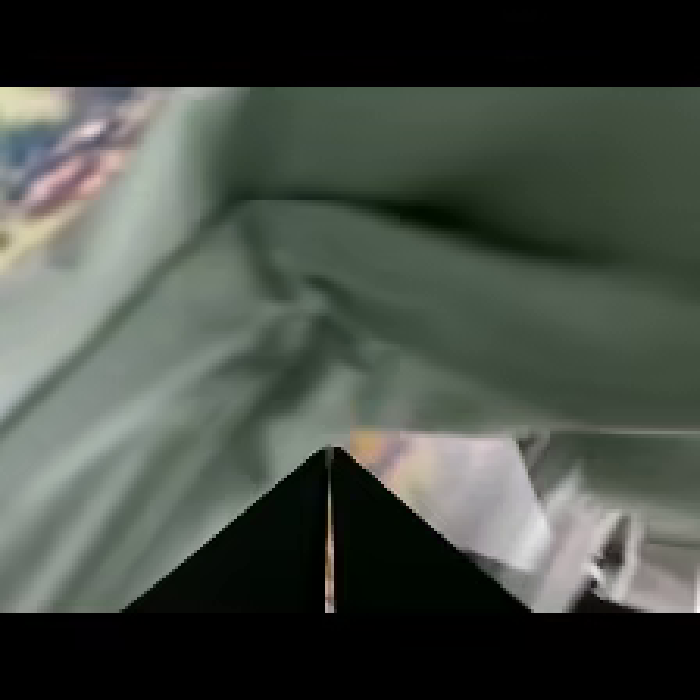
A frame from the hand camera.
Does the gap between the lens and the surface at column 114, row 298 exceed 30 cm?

No.

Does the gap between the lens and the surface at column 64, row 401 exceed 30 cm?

No.

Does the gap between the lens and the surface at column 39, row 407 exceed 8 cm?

Yes.

